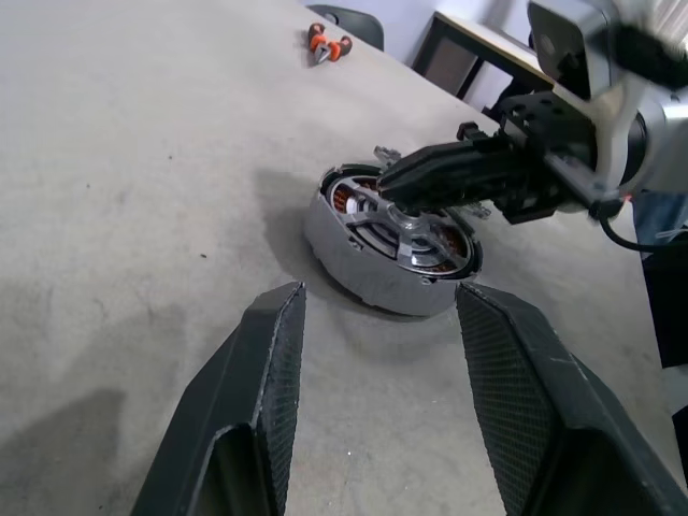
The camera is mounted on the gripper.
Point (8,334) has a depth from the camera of 123 millimeters.
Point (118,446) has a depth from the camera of 113 millimeters.
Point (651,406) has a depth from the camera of 233 millimeters.
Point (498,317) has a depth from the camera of 80 millimeters.
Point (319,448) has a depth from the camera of 136 millimeters.
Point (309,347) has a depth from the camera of 166 millimeters.
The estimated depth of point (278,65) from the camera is 405 millimeters.
